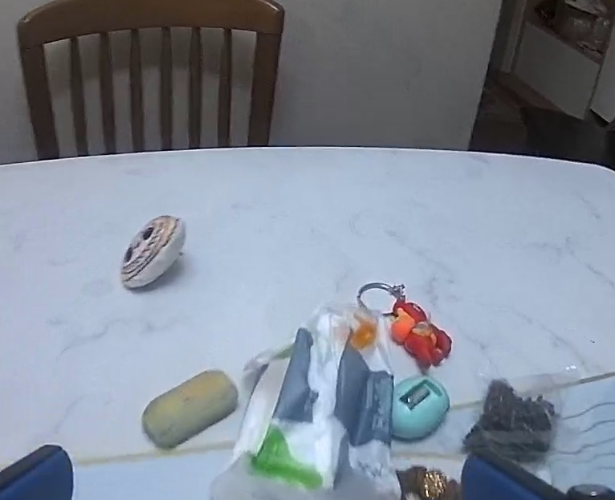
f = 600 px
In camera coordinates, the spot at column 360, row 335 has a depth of 11.8 in.
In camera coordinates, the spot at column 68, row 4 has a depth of 35.1 in.
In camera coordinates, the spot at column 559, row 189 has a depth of 22.4 in.
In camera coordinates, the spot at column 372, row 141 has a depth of 54.6 in.
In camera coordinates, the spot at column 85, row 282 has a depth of 15.0 in.
